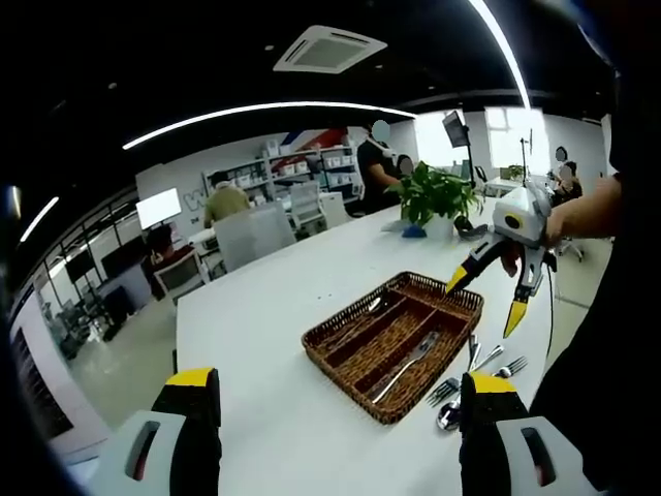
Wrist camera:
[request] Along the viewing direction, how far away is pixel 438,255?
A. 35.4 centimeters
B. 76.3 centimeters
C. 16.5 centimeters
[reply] B
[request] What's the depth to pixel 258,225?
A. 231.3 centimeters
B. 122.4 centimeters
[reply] B
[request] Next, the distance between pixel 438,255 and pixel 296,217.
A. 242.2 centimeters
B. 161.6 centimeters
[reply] A
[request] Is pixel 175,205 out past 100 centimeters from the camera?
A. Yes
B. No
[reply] A
